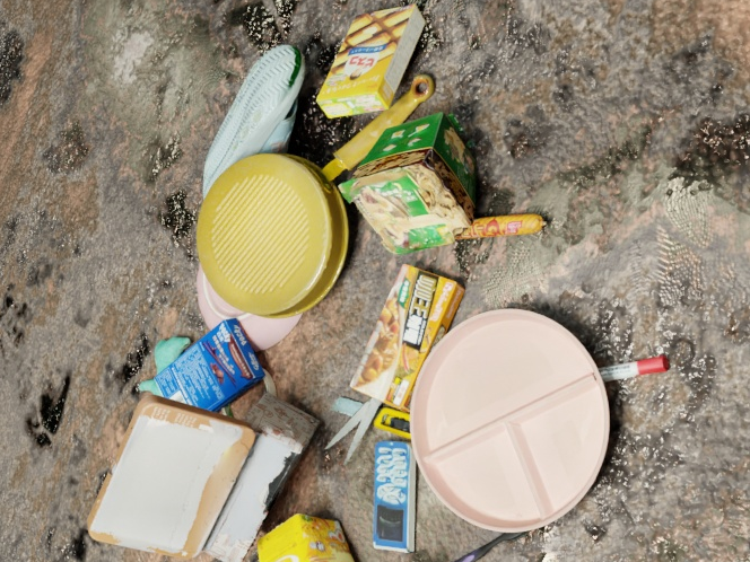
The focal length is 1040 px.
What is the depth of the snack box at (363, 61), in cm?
119.4
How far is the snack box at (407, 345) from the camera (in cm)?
115.6
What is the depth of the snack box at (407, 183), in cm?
112.6
